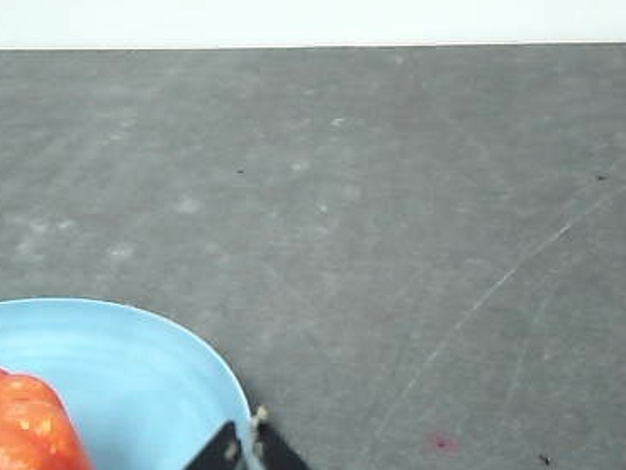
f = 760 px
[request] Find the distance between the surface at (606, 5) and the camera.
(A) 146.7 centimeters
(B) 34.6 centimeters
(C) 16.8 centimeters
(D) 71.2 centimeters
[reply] (D)
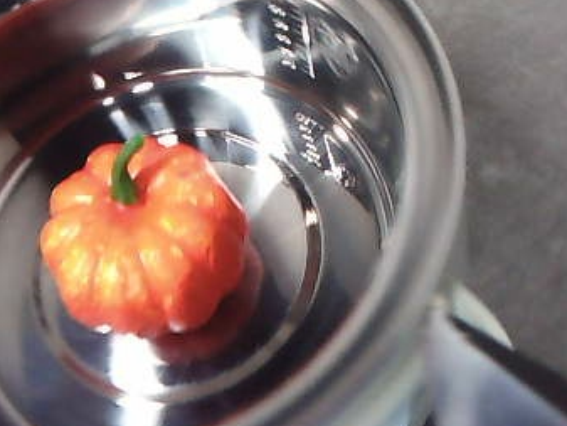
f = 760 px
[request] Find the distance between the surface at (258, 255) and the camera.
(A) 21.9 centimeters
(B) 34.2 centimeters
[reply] (B)
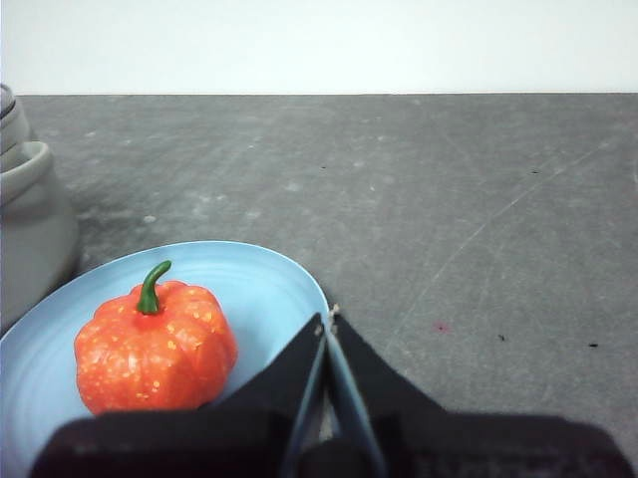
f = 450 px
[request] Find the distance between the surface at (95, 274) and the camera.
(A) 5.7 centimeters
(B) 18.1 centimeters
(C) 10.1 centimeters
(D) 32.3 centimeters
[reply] (D)
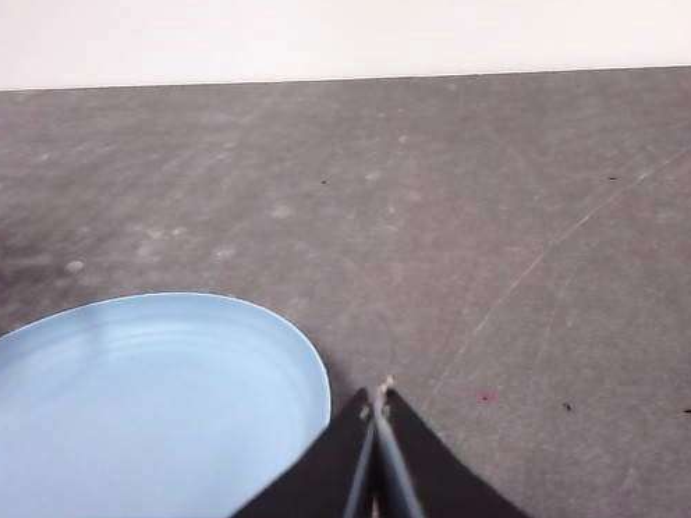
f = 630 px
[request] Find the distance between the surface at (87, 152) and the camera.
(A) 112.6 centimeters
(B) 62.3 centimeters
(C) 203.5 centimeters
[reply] (B)
